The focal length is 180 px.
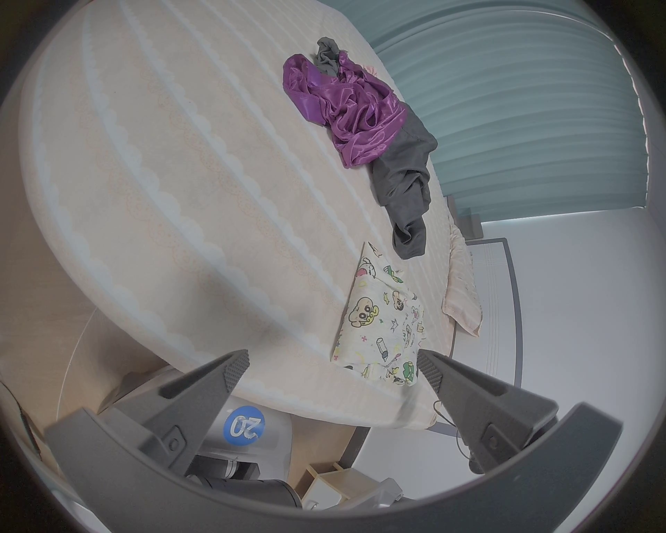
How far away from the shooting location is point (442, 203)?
1.052 metres

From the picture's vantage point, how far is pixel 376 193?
0.357m

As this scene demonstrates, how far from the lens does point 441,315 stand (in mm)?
746

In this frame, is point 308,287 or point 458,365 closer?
point 458,365

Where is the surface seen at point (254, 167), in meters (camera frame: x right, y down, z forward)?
(-0.084, -0.107, 0.169)

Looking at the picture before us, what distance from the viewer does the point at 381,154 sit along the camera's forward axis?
302mm

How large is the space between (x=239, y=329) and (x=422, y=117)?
1698mm

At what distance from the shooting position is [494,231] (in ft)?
4.193

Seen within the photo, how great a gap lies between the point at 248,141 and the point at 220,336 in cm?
20.2

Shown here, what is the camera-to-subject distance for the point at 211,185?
0.136m

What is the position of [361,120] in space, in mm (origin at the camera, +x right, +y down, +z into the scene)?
(49, -248, 252)

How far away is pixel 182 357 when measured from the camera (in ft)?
0.372

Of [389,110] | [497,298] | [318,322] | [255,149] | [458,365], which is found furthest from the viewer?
[497,298]

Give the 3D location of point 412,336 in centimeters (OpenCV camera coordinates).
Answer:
(17.1, 14.9, 35.0)

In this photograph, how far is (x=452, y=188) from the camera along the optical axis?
139.7cm

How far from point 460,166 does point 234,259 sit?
178.3 cm

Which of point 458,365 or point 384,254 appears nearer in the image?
point 458,365

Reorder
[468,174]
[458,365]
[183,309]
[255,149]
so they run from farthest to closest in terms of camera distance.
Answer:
1. [468,174]
2. [255,149]
3. [183,309]
4. [458,365]

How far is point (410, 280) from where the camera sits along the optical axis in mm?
459

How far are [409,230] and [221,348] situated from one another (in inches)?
16.64

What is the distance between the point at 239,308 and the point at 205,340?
42 millimetres

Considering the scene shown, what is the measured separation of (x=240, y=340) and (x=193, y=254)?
8.7cm

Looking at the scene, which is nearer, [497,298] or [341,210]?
[341,210]
